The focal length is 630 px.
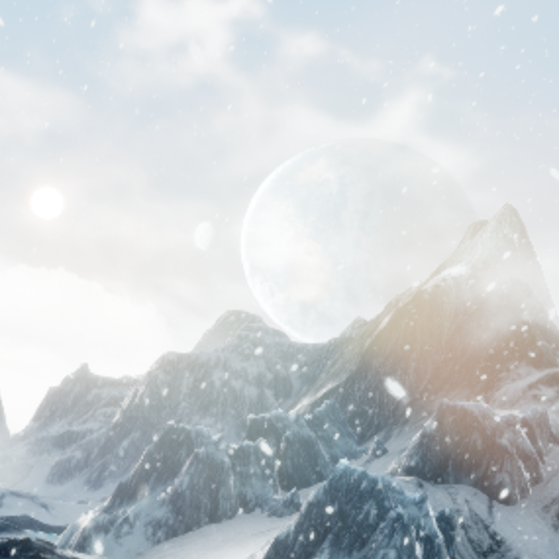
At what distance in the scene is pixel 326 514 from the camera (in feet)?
82.2

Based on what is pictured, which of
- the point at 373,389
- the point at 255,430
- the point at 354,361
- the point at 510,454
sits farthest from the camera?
the point at 354,361

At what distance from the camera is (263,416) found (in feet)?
144

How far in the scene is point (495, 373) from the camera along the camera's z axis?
44.4 m

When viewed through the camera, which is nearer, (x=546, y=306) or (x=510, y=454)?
(x=510, y=454)

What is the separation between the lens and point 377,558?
22.7 meters

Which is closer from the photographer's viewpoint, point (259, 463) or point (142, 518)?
point (142, 518)

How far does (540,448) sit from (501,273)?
23795 mm

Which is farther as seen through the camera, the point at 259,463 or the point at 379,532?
the point at 259,463

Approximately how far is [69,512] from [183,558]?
93.2 ft

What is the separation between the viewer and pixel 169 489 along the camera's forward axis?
34417 mm

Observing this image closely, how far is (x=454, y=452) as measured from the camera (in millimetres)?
31290

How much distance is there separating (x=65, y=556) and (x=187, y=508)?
10.8 m

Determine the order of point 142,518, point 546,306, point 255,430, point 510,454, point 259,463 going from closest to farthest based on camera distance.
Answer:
point 510,454 → point 142,518 → point 259,463 → point 255,430 → point 546,306

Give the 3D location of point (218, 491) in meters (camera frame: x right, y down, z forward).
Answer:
(-3.46, 11.54, 34.66)

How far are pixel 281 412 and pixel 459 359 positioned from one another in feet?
46.9

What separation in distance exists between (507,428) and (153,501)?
18.4 m

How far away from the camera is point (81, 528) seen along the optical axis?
101 ft

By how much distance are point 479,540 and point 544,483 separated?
5.73 metres

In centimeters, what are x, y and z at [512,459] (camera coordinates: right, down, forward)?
(1046, 821, 3016)

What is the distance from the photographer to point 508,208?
63062 millimetres

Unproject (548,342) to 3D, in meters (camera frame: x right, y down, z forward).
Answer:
(18.50, 4.37, 45.97)

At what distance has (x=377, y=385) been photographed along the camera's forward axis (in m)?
48.2
